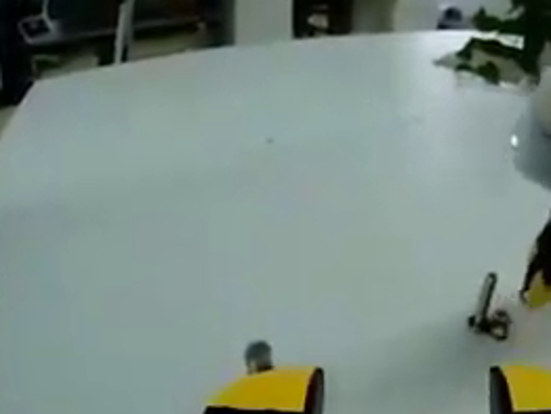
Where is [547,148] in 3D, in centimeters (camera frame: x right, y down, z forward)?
(15.4, -3.3, 21.9)

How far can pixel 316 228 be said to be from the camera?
0.472m

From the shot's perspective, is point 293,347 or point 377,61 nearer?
point 293,347

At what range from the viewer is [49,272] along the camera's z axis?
434mm

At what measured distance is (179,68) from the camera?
3.259ft

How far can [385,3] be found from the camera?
312.1 centimetres

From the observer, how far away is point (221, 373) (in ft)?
1.081

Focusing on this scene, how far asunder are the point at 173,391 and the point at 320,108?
56.0cm

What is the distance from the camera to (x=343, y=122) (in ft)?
2.272

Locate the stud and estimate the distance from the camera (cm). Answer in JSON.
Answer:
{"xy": [259, 354], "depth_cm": 26.5}

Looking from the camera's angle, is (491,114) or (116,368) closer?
(116,368)

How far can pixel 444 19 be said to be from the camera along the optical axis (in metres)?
3.395

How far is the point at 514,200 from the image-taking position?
19.12 inches

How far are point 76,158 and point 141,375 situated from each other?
1.388 feet

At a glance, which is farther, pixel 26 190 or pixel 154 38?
pixel 154 38

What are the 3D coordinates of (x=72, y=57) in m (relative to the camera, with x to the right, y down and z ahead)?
(-2.221, -1.453, 4.163)

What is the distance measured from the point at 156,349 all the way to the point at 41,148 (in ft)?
1.636

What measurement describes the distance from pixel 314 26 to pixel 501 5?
1.729 meters
